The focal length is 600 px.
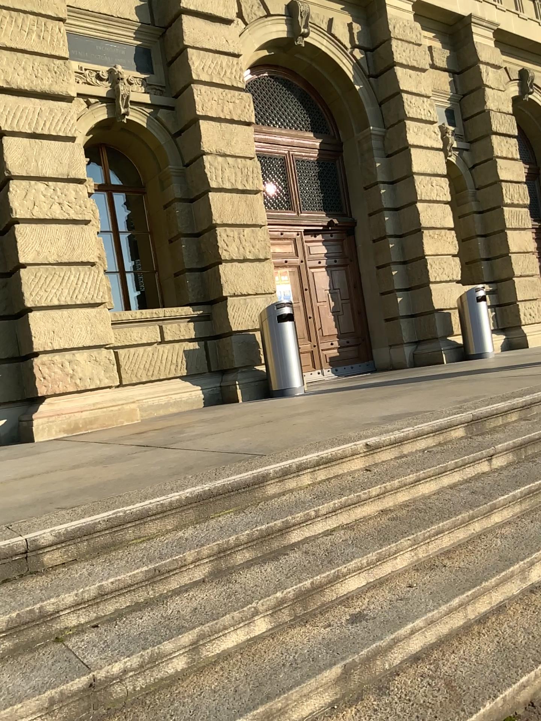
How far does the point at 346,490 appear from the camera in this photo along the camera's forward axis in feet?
9.45

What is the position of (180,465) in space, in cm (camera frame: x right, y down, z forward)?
(-46, 58, 308)

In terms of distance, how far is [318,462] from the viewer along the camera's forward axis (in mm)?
3100

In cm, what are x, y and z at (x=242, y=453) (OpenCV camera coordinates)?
(-15, 54, 323)

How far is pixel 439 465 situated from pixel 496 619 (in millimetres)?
1151

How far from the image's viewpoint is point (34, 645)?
1.85 metres

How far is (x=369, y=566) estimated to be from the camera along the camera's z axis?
236 centimetres

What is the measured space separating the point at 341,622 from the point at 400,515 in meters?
0.75

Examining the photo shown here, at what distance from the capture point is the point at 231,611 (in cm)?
201

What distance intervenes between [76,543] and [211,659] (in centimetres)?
73

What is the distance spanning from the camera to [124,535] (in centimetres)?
237

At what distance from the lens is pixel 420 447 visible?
3.42m

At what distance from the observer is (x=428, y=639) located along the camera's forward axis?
2074mm

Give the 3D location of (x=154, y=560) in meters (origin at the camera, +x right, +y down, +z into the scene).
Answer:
(-0.43, 0.77, 2.23)

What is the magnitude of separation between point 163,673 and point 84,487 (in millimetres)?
1123

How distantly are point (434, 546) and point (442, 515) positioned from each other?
0.21 meters

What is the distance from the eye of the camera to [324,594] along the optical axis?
2219mm
